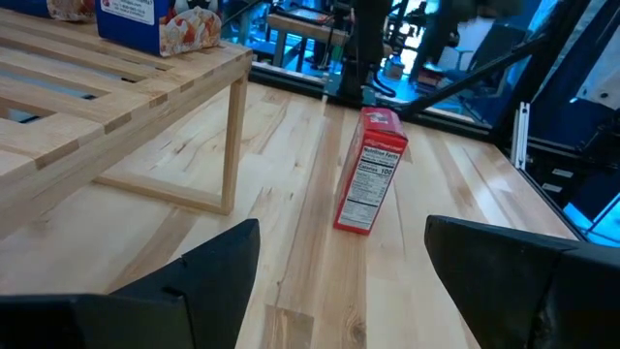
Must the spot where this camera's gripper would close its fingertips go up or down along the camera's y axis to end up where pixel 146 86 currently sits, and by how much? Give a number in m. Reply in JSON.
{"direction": "up", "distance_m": 0.062}

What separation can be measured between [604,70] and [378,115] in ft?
9.03

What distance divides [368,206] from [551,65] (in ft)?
2.04

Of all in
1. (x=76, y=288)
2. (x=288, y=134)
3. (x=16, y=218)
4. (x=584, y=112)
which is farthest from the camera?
(x=584, y=112)

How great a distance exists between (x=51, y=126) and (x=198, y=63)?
10.8cm

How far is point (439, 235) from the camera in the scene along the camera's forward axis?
9.6 centimetres

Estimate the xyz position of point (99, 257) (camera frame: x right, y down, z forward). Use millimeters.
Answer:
(-179, 67, 261)

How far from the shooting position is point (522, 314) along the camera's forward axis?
0.207 feet

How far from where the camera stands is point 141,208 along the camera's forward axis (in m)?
0.32

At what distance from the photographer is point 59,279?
0.24 metres

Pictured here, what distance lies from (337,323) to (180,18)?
24.9 cm

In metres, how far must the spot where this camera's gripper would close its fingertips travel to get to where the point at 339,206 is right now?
0.24

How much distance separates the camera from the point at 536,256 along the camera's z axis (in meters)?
0.06

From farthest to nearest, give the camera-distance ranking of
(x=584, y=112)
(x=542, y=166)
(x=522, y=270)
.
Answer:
(x=584, y=112) > (x=542, y=166) > (x=522, y=270)

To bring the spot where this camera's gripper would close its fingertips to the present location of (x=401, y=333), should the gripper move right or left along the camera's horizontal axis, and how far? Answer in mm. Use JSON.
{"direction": "right", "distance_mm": 65}

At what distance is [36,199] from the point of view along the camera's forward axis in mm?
94

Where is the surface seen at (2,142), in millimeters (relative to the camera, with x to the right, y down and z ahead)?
(-92, -10, 92)

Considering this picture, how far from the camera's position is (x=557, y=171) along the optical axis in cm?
77.0

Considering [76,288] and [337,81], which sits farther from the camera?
[337,81]

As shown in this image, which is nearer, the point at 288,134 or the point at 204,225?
the point at 204,225

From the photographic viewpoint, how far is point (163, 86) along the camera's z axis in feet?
0.50

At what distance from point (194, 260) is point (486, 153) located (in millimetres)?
761

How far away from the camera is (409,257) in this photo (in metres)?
0.35

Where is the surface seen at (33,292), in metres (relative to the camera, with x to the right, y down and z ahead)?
(-0.202, 0.083, 0.225)

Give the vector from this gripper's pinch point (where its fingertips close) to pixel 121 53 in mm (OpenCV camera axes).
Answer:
(-120, -90, 69)

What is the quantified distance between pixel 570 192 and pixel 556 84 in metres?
2.32
